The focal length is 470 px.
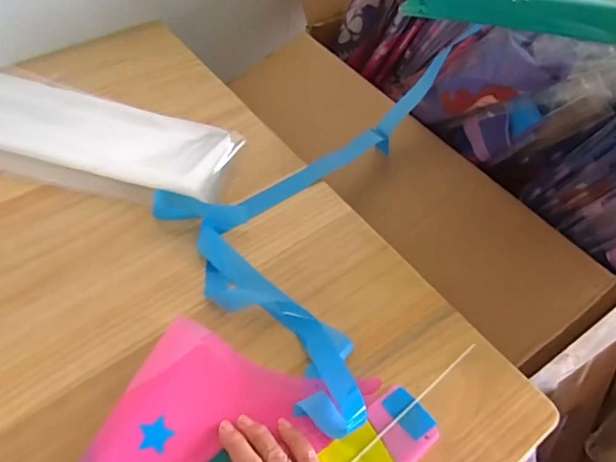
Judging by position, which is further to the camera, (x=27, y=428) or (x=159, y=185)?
(x=159, y=185)

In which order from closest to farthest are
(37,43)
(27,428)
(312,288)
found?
1. (27,428)
2. (312,288)
3. (37,43)

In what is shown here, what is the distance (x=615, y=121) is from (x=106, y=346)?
0.54 meters

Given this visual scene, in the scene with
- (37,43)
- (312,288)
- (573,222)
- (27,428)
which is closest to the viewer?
(27,428)

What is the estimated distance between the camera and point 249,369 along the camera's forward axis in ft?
1.36

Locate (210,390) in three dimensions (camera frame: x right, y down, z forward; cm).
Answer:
(-8.2, 13.4, 39.8)

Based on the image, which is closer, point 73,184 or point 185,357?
point 185,357

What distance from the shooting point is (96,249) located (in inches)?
19.77

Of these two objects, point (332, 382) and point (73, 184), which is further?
point (73, 184)

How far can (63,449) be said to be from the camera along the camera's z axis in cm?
38.4

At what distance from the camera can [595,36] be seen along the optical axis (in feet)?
1.28

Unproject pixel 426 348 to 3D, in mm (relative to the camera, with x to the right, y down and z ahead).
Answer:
(111, 109, 442)

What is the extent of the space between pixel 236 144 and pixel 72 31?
38.1cm

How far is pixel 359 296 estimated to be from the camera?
0.47 metres

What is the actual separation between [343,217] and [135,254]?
228 mm

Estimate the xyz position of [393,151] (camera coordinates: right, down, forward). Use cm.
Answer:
(11.7, -10.8, 64.7)

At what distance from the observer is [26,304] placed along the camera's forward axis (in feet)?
1.51

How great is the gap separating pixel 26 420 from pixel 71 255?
169 millimetres

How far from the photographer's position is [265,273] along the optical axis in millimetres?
490

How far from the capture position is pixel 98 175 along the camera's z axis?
0.55 metres

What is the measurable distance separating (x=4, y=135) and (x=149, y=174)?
212 millimetres

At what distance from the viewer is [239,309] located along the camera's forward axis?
46.1 centimetres

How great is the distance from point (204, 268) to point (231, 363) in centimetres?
11.6
